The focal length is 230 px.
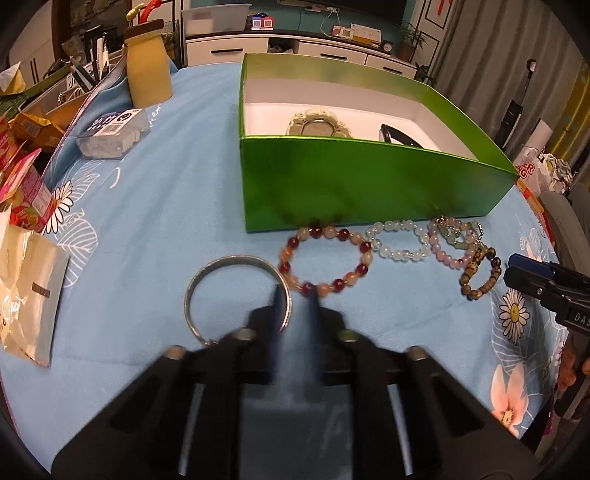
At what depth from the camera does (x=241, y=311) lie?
12.1 cm

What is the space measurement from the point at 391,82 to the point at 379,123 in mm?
69

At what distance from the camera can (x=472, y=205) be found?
0.568 feet

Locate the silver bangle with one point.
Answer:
(238,295)

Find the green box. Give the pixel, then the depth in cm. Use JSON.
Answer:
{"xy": [353, 184], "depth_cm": 12.7}

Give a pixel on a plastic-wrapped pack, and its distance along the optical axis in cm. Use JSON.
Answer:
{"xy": [114, 131], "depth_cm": 15.9}

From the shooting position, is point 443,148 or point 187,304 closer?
point 187,304

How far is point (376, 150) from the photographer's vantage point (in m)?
0.107

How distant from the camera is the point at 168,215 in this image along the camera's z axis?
14.8 centimetres

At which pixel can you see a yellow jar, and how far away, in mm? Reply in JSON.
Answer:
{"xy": [147, 70], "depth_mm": 204}

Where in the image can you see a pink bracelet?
[451,240]

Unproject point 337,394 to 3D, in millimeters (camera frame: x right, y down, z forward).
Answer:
(24, 88, 100)

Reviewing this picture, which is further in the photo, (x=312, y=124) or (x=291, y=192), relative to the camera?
(x=312, y=124)

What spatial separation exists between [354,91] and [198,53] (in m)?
1.603

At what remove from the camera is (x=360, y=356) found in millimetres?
68

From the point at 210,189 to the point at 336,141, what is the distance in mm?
110

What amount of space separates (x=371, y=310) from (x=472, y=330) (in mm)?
96

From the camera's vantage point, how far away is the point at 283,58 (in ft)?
0.688

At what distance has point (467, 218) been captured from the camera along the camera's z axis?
195 mm

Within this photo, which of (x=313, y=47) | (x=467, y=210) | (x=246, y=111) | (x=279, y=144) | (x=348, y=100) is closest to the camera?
(x=279, y=144)

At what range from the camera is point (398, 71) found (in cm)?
156.8

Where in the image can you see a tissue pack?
(26,291)

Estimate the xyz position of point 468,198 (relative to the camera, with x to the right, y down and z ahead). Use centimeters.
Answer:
(15.9, -3.3, 16.1)
